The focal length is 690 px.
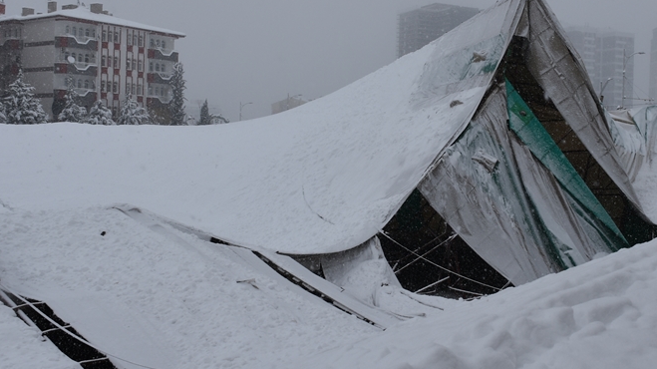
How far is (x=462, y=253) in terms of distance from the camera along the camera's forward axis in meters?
9.05

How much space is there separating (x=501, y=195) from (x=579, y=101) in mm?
2520

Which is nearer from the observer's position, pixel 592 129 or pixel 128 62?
pixel 592 129

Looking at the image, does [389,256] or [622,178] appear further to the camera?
[622,178]

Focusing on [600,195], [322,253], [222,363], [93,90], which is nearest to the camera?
[222,363]

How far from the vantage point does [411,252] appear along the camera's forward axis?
906 centimetres

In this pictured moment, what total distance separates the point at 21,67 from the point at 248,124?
143 ft

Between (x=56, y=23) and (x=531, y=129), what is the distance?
49477 millimetres

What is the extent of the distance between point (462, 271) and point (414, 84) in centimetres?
471

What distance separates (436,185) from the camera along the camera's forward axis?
922cm

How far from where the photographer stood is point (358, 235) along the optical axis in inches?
349

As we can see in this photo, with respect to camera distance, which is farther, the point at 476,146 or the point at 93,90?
the point at 93,90

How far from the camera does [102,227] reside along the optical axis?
9.60 metres

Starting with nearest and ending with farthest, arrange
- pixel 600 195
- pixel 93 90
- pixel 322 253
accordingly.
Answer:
pixel 322 253 → pixel 600 195 → pixel 93 90

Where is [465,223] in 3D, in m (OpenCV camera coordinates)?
(1.84, 0.53, 9.05)

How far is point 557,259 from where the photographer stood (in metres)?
9.35

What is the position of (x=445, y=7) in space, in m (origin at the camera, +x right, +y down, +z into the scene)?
(13.12, -19.78, 75.63)

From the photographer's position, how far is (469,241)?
29.4 feet

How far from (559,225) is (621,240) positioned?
4.38ft

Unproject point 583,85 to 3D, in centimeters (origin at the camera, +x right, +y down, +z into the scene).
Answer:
(418, -162, 1084)

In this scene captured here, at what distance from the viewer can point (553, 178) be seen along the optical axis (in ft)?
33.5

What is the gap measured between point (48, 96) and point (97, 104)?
9.35 m

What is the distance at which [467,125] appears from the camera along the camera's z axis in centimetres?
983
